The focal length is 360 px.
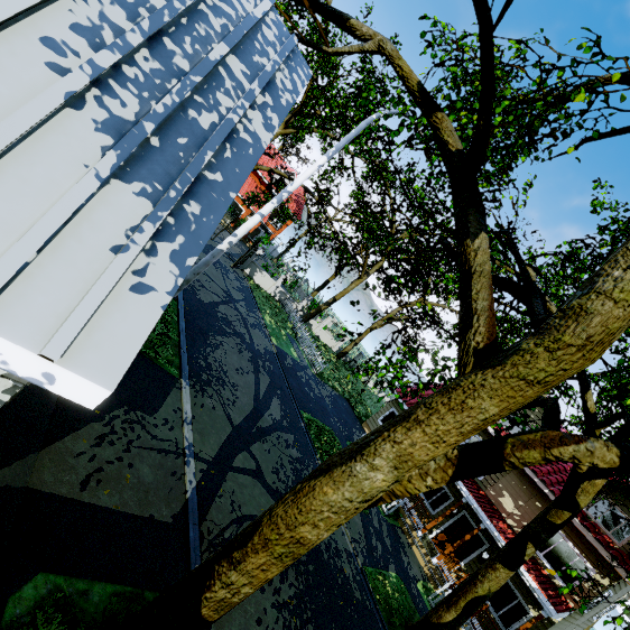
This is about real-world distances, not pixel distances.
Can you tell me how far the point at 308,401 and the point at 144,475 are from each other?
12358 millimetres

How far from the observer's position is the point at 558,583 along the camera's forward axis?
47.5 feet

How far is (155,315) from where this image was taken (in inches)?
112

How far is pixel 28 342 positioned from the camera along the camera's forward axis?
221 cm

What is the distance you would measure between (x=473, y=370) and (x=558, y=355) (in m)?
0.67

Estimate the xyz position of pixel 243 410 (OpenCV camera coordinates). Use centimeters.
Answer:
(-238, 321, 1211)

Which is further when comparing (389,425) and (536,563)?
(536,563)

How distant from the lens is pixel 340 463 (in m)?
3.35

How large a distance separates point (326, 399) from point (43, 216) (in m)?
20.6

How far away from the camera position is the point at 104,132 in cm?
268

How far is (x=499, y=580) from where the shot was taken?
34.4 ft

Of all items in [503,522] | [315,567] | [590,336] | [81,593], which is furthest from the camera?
[503,522]

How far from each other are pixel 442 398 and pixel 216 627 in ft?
19.4

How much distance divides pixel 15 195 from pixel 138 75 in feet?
4.84

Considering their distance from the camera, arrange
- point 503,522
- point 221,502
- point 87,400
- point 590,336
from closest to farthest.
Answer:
point 87,400 → point 590,336 → point 221,502 → point 503,522

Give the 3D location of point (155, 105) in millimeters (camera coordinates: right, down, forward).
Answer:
(-1350, -1770, 3025)

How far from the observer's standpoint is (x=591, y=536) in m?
14.4

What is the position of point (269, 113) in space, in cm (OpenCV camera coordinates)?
(-53, -235, 416)

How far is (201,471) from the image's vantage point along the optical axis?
328 inches

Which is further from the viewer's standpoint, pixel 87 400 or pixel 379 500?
pixel 379 500

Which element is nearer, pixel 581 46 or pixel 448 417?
pixel 448 417

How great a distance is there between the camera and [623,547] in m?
14.0

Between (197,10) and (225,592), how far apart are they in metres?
5.67
